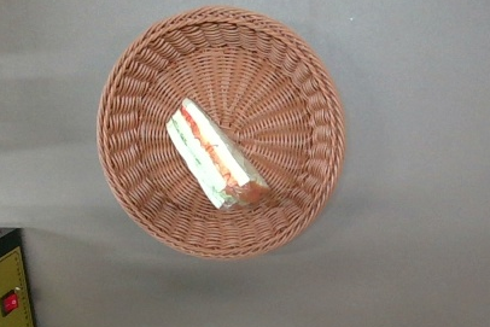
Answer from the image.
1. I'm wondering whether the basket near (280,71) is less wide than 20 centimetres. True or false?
false
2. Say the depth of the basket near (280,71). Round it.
57 centimetres
